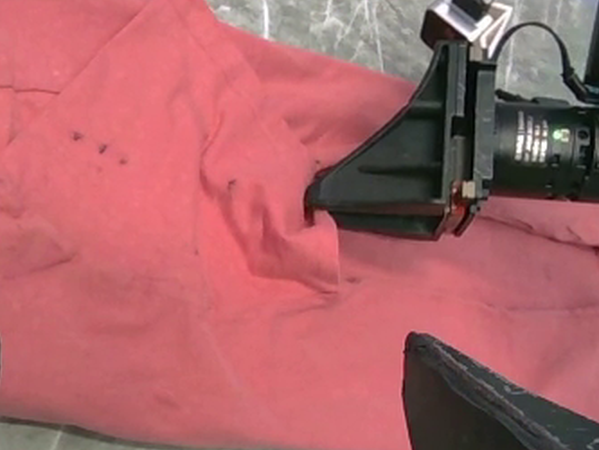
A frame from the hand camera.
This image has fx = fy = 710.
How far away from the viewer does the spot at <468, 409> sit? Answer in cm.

roughly 11.0 cm

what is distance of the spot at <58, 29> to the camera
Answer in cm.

roughly 36.9 cm

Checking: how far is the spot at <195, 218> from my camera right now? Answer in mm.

roughly 388 mm

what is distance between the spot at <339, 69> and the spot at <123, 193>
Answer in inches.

roughly 7.9 in

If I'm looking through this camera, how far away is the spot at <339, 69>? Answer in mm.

roughly 498 mm

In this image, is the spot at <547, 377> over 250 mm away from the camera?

yes

